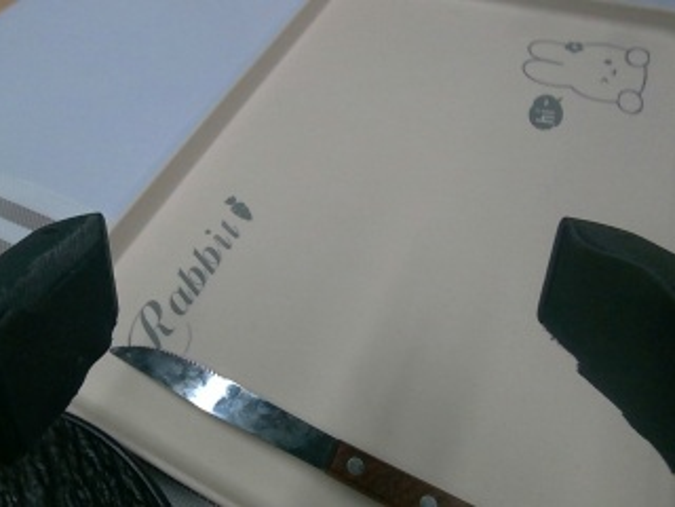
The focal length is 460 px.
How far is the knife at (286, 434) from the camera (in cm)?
17.9
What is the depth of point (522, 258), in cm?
22.0
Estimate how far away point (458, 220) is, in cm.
23.6
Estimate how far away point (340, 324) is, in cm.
20.7
